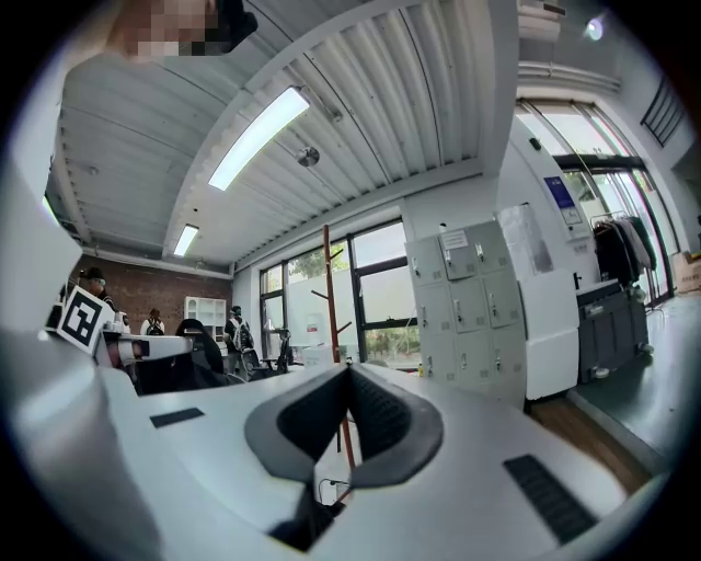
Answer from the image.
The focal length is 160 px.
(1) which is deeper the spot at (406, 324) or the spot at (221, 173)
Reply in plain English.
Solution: It would be the spot at (406, 324).
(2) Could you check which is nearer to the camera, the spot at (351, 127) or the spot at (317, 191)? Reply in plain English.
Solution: The spot at (351, 127) is in front.
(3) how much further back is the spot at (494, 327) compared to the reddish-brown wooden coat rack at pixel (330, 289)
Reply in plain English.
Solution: 25 centimetres, approximately.
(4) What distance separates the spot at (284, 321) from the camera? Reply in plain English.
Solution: Its depth is about 328 centimetres.
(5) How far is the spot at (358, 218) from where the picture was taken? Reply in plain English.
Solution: Approximately 243 centimetres.
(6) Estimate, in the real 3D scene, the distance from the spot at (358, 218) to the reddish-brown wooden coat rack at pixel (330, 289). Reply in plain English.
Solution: About 190 centimetres apart.
